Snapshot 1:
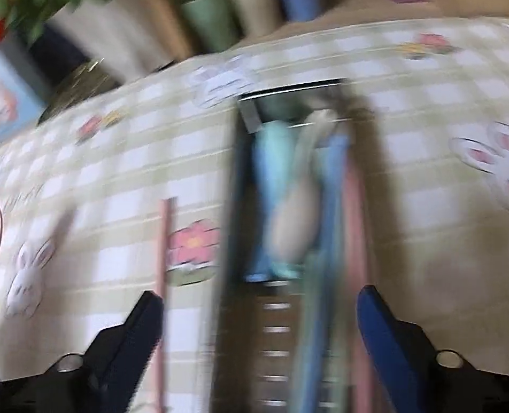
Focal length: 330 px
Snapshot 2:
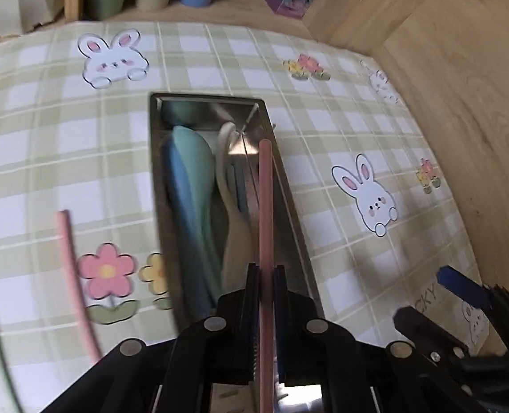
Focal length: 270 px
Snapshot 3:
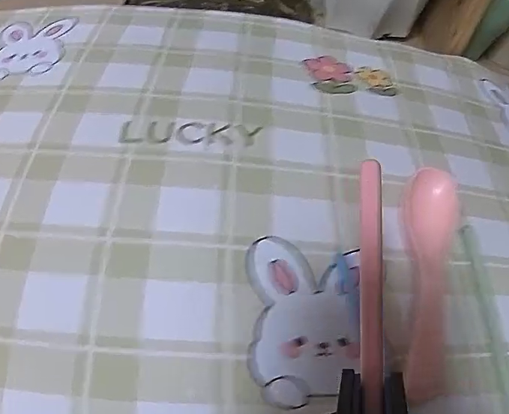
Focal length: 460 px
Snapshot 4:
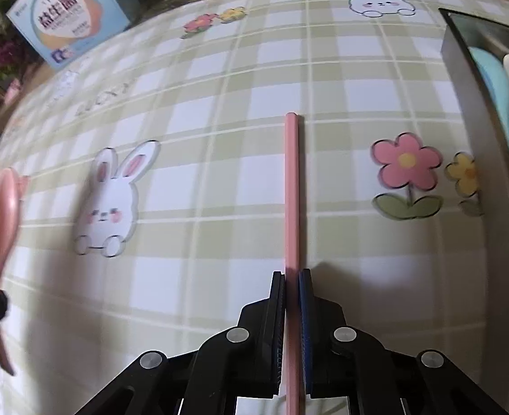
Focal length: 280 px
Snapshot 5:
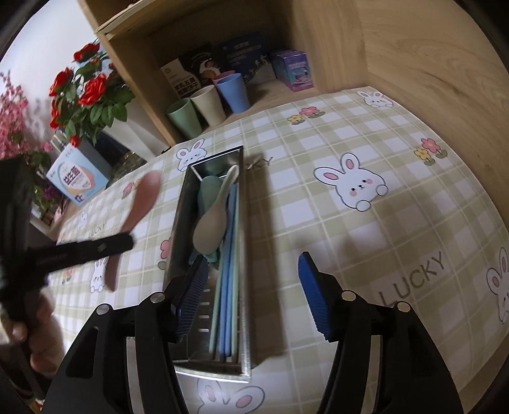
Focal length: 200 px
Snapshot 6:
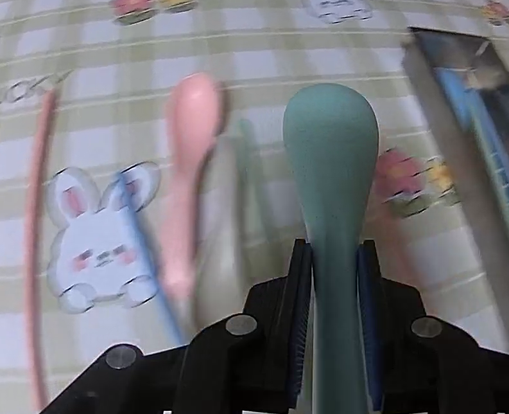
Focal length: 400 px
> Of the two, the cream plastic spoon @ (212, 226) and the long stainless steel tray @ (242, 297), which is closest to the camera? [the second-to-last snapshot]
the long stainless steel tray
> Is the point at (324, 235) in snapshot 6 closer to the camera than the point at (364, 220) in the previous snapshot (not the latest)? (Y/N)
Y
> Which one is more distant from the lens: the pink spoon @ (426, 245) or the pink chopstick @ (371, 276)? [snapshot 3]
the pink spoon
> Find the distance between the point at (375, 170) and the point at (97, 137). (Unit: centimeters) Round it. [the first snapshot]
34 cm
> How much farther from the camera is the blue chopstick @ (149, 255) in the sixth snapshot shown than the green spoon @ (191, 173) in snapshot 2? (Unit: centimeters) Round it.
4 cm
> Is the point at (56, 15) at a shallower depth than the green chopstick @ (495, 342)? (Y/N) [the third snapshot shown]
N
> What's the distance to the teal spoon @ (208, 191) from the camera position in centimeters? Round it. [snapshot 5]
27 cm
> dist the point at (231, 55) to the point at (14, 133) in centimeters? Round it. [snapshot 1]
55 cm
